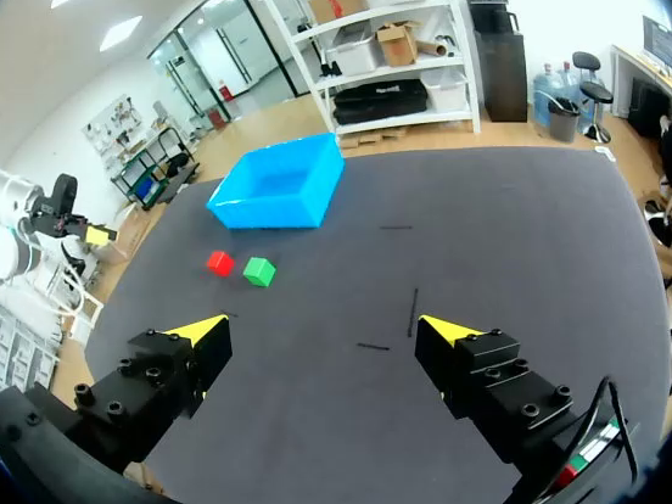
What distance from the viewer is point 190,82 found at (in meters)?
3.333

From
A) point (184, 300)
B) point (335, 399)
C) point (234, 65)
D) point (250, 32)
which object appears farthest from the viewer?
point (234, 65)

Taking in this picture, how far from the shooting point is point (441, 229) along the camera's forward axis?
31.6cm

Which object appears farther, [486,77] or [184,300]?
[486,77]

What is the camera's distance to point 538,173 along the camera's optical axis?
29.5cm

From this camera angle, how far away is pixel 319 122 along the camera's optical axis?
2328mm

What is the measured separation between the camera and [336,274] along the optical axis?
1.105 ft

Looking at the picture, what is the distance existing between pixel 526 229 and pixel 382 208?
211 mm

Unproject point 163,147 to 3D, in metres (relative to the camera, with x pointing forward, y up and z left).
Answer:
(3.168, 1.593, 2.733)

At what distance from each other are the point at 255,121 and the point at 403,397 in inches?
150.25

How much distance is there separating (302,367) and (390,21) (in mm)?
2025

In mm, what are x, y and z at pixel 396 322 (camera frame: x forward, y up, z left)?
(269, -77, -65)

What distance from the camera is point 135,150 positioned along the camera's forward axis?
3.262 metres

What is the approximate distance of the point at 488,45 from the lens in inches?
40.48

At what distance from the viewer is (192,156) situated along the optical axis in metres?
3.342

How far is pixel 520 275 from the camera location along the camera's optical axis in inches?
9.28

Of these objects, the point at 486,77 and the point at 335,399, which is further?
the point at 486,77

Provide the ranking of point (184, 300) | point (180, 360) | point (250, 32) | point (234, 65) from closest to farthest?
point (180, 360) < point (184, 300) < point (250, 32) < point (234, 65)

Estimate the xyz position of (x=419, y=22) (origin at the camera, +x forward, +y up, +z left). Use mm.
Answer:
(1222, 1628, -617)

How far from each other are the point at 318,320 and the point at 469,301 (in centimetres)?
17.6

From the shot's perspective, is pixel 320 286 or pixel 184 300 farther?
pixel 184 300

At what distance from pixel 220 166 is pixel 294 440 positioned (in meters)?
2.933

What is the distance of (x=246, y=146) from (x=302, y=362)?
2894 mm
